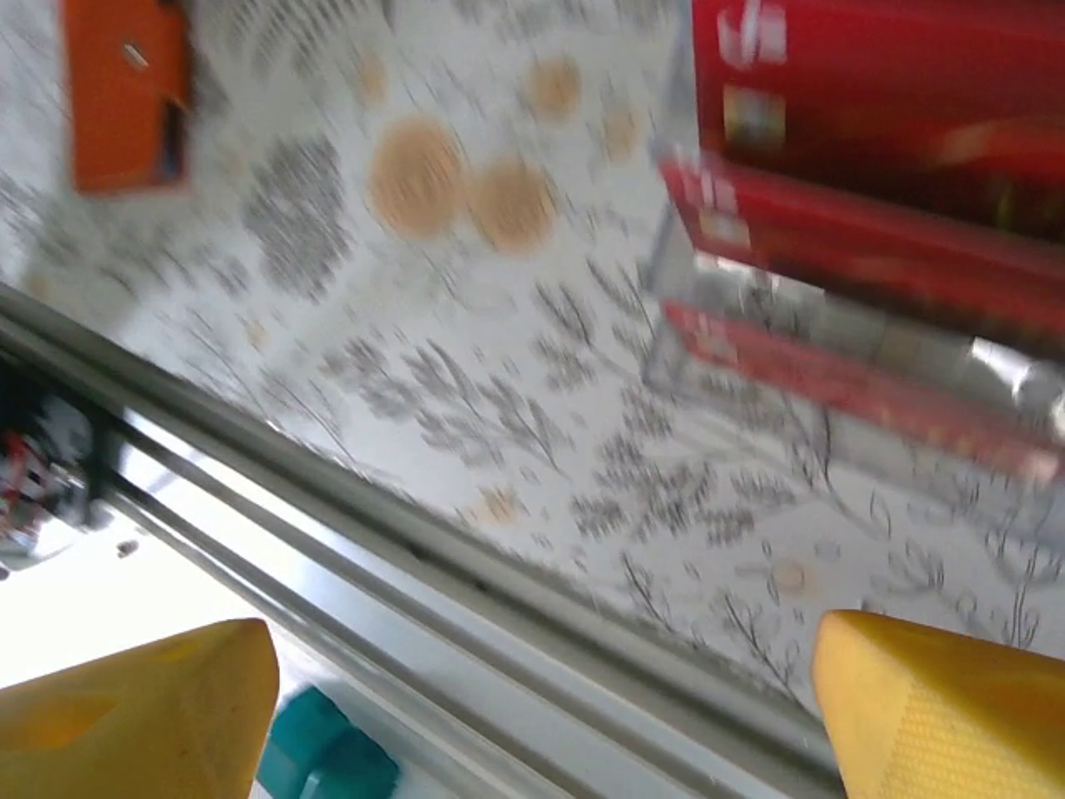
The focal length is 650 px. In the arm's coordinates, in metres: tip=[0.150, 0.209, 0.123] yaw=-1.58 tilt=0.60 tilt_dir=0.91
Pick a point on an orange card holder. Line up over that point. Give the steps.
Orange card holder: at (127, 45)
Where the gripper would land: (721, 486)
Error right in the picture ≈ -0.238 m
Error up in the picture ≈ 0.169 m
Picture right, in the arm's axes = (cos(yaw), sin(yaw)) = (cos(-1.58), sin(-1.58)) = (-0.009, -1.000)
Picture up, in the arm's axes = (-sin(yaw), cos(yaw)) = (1.000, -0.009)
Move = error right × picture right + error up × picture up = -0.238 × (-0.009, -1.000) + 0.169 × (1.000, -0.009) = (0.171, 0.236) m
Goal = tip + move = (0.150, 0.209) + (0.171, 0.236) = (0.321, 0.445) m
Distance to move = √(0.171² + 0.236²) = 0.291 m
Lined up before moving (within 0.02 m)? 0.291 ≥ 0.02, so no
